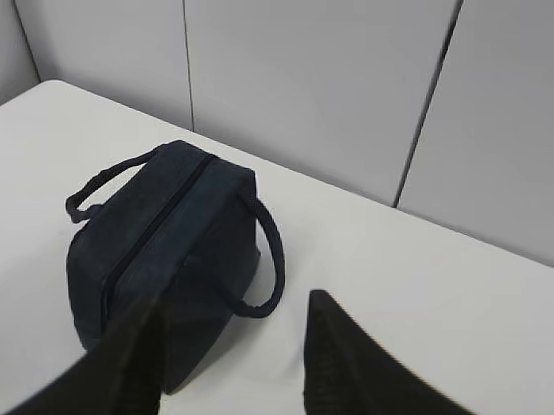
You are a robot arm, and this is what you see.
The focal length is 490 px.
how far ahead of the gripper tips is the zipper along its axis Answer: 0.265 m.
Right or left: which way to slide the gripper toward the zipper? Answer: Left.
